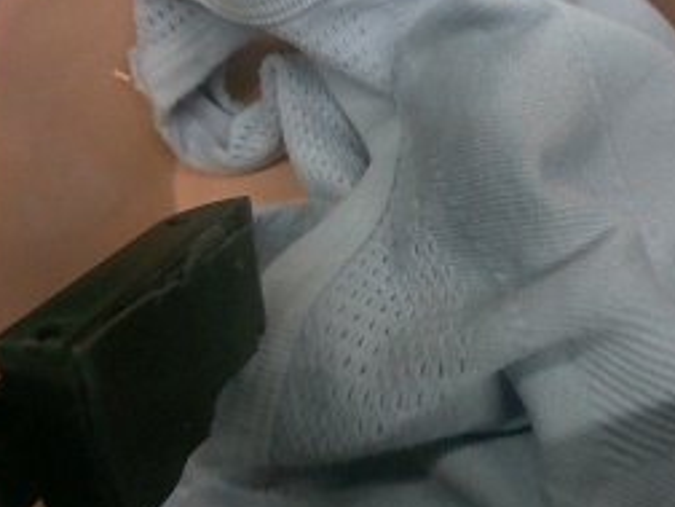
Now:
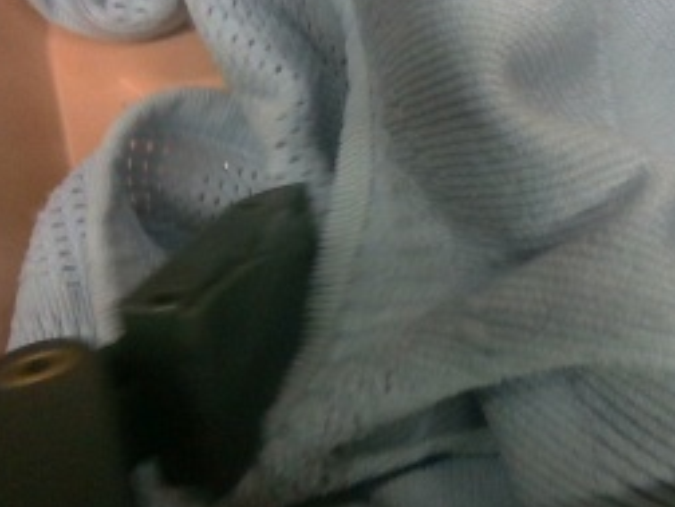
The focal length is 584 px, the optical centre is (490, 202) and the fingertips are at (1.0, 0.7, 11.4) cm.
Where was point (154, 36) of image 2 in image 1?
[257, 168]
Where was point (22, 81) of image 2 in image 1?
[158, 206]
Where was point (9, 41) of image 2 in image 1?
[150, 178]
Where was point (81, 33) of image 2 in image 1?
[203, 169]
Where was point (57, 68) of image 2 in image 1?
[179, 194]
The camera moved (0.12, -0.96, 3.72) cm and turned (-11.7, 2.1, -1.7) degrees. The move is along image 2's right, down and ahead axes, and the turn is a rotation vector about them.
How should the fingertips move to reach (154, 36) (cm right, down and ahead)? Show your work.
Same point in image 1: (257, 168)
Lens distortion: small
With the camera's turn undone = (257, 168) rotated by (11.7, -2.1, 1.7) degrees = (226, 36)
Parallax in x = 226 - 154 = 72 px
Pixels from centre = 226 - 490 = -264 px
Depth = (focal length × move right - pixels from centre × move ahead) / parallax = (584 × 0.12 - (-264) × 3.72) / 72 = (70.08 - (-982.08)) / 72 = 1052.16 / 72 = 14.6 cm
Right of the camera = (x - centre x) × depth / focal length = (154 - 490) × 14.6 / 584 = -8.4 cm
Down from the camera = (y - centre y) × depth / focal length = (36 - 202) × 14.6 / 584 = -4.1 cm
Offset = (right, down, depth) - fingertips = (-8.4, -4.1, 14.6) - (1.0, 0.7, 11.4) = (-9.4, -4.8, 3.2) cm
Between the fingers? no
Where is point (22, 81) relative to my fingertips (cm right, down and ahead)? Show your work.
Same point in image 1: (158, 206)
Lens distortion: small
With the camera's turn undone = (158, 206) rotated by (11.7, -2.1, 1.7) degrees = (123, 73)
Parallax in x = 123 - 22 = 101 px
Pixels from centre = 123 - 490 = -367 px
Depth = (focal length × move right - pixels from centre × move ahead) / parallax = (584 × 0.12 - (-367) × 3.72) / 101 = (70.08 - (-1365.24)) / 101 = 1435.32 / 101 = 14.2 cm
Right of the camera = (x - centre x) × depth / focal length = (22 - 490) × 14.2 / 584 = -11.4 cm
Down from the camera = (y - centre y) × depth / focal length = (81 - 202) × 14.2 / 584 = -2.9 cm
Offset = (right, down, depth) - fingertips = (-11.4, -2.9, 14.2) - (1.0, 0.7, 11.4) = (-12.4, -3.6, 2.8) cm
Between the fingers? no
